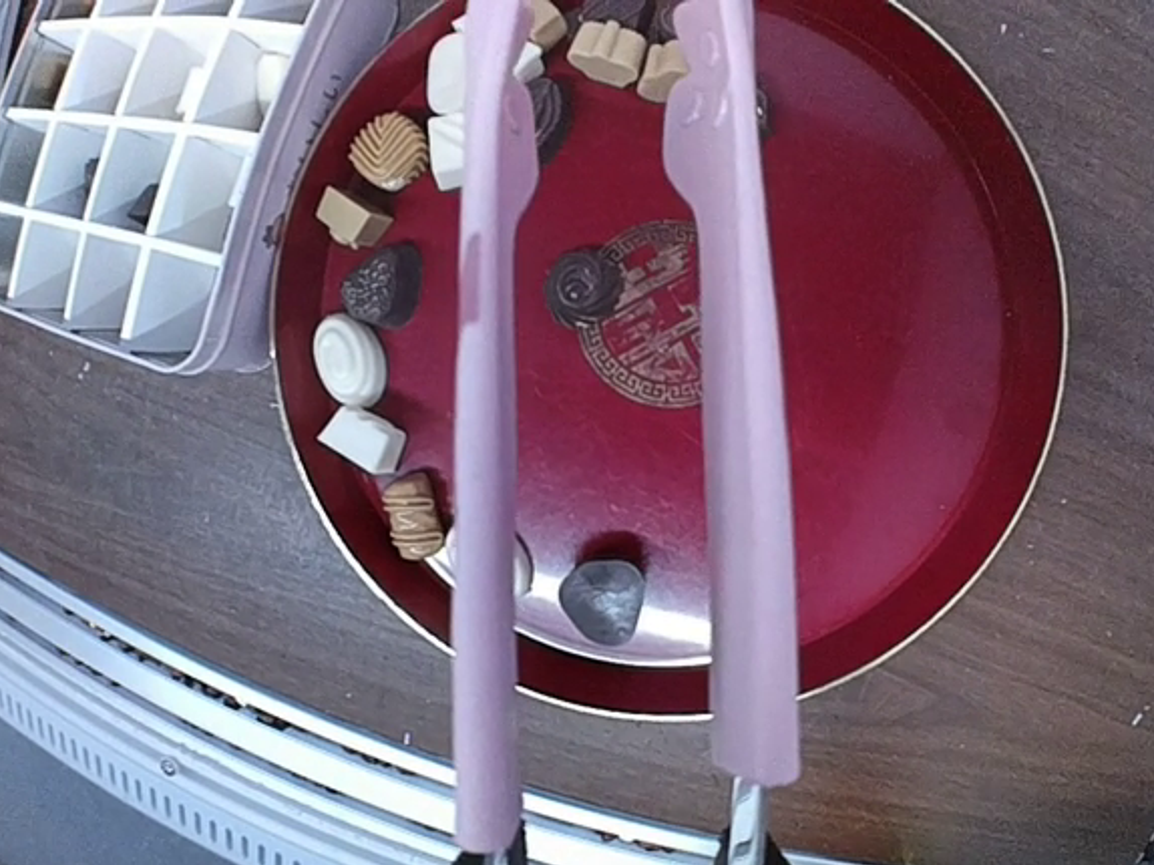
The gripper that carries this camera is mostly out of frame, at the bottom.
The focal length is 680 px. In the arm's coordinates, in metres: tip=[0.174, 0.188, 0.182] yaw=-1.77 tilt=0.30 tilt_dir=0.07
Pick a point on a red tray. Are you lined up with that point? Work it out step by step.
Red tray: at (923, 310)
Going straight down, the gripper lands at: (654, 563)
Error right in the image ≈ 0.107 m
Error up in the image ≈ 0.097 m
Image right, in the arm's axes = (cos(yaw), sin(yaw)) = (cos(-1.77), sin(-1.77)) = (-0.198, -0.980)
Image up, in the arm's axes = (-sin(yaw), cos(yaw)) = (0.980, -0.198)
Move = error right · image right + error up · image up = 0.107 · (-0.198, -0.980) + 0.097 · (0.980, -0.198) = (0.074, -0.124) m
Target = tip + move = (0.174, 0.188) + (0.074, -0.124) = (0.248, 0.064) m
Length of the move = √(0.074² + (-0.124)²) = 0.144 m
Lined up (within 0.02 m)? 0.144 ≥ 0.02, so no
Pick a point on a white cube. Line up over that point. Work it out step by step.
White cube: at (368, 441)
Going straight down, the gripper lands at: (654, 563)
Error right in the image ≈ -0.101 m
Error up in the image ≈ 0.052 m
Image right, in the arm's axes = (cos(yaw), sin(yaw)) = (cos(-1.77), sin(-1.77)) = (-0.198, -0.980)
Image up, in the arm's axes = (-sin(yaw), cos(yaw)) = (0.980, -0.198)
Move = error right · image right + error up · image up = -0.101 · (-0.198, -0.980) + 0.052 · (0.980, -0.198) = (0.071, 0.089) m
Target = tip + move = (0.174, 0.188) + (0.071, 0.089) = (0.245, 0.277) m
Length of the move = √(0.071² + 0.089²) = 0.114 m
Lined up to begin with (within 0.02 m)? 0.114 ≥ 0.02, so no
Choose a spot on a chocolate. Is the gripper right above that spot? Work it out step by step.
Chocolate: at (382, 290)
Going straight down, the gripper lands at: (654, 563)
Error right in the image ≈ -0.097 m
Error up in the image ≈ 0.107 m
Image right, in the arm's axes = (cos(yaw), sin(yaw)) = (cos(-1.77), sin(-1.77)) = (-0.198, -0.980)
Image up, in the arm's axes = (-sin(yaw), cos(yaw)) = (0.980, -0.198)
Move = error right · image right + error up · image up = -0.097 · (-0.198, -0.980) + 0.107 · (0.980, -0.198) = (0.124, 0.074) m
Target = tip + move = (0.174, 0.188) + (0.124, 0.074) = (0.298, 0.262) m
Length of the move = √(0.124² + 0.074²) = 0.144 m
Lined up (within 0.02 m)? 0.144 ≥ 0.02, so no
